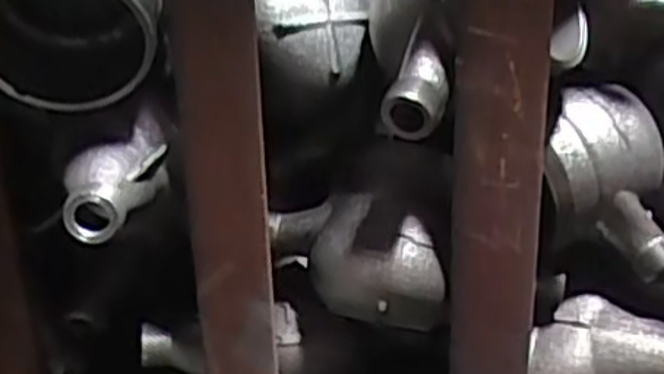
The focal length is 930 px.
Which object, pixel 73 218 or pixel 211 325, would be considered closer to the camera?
pixel 73 218

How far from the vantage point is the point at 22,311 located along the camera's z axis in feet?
1.715

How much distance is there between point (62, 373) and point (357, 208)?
0.694 feet

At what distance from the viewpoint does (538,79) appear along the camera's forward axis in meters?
0.398

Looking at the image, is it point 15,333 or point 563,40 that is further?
point 15,333

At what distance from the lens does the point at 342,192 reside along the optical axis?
47.6cm

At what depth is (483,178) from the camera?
1.382ft

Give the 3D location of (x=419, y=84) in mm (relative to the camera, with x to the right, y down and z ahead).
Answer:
(37, -44, 394)

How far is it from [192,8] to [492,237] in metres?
0.172

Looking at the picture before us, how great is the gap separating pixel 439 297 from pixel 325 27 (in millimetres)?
142

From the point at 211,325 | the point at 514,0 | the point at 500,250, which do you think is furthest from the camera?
the point at 211,325

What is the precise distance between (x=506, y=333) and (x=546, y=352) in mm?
37

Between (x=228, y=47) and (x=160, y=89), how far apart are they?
0.043 meters

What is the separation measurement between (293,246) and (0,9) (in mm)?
179

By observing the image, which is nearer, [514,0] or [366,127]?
[514,0]

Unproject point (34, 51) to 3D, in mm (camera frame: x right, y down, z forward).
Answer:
(-138, -63, 436)

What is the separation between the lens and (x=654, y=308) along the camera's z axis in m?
0.485

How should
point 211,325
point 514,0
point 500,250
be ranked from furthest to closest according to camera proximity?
point 211,325 → point 500,250 → point 514,0

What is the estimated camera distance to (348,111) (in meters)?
0.459

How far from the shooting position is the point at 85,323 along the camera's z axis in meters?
0.530

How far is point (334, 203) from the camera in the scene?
18.55 inches

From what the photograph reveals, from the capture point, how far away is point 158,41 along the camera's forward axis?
1.374 ft

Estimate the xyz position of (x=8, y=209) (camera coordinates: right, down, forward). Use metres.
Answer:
(-0.169, 0.012, 0.489)
